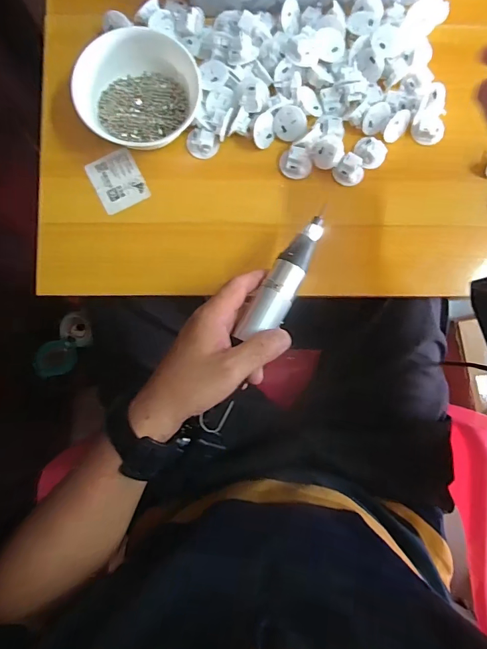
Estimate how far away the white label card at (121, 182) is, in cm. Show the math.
Opposite edges: (104, 155), (130, 207)
True size ≈ 6.2 cm
Size in pixels = √((130 − 104)² + (207 − 155)²) = 58 px
Focal length ≈ 410 px
Depth = focal length × true size ÷ size in pixels = 410 × 6.2 ÷ 58 = 43.8 cm
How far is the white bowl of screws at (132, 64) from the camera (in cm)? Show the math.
Opposite edges: (70, 90), (202, 90)
True size ≈ 13.7 cm
Size in pixels = 202 − 70 = 132 px
Depth = focal length × true size ÷ size in pixels = 410 × 13.7 ÷ 132 = 42.6 cm
